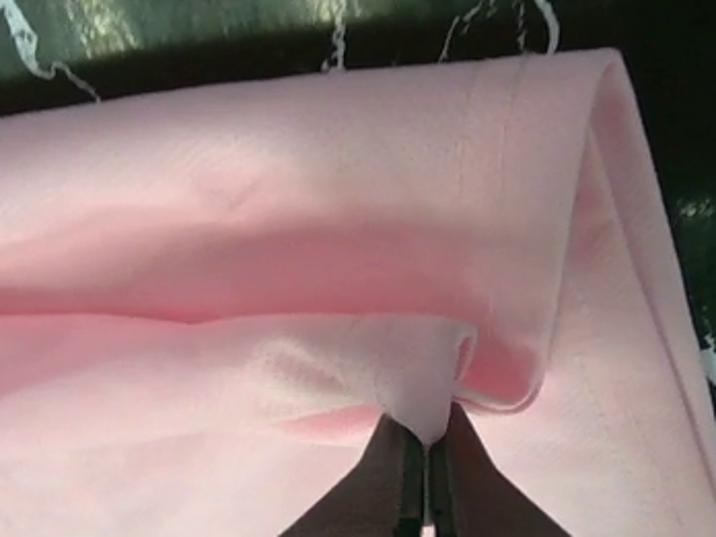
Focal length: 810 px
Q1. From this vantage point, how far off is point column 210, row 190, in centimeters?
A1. About 14.4 centimeters

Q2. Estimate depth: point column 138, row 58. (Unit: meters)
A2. About 0.147 meters

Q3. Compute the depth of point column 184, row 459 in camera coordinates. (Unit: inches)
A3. About 8.3 inches

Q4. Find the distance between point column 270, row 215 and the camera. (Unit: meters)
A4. About 0.146 meters

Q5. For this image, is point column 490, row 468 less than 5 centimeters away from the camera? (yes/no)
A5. No

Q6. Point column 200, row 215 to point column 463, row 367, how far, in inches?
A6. About 2.2 inches

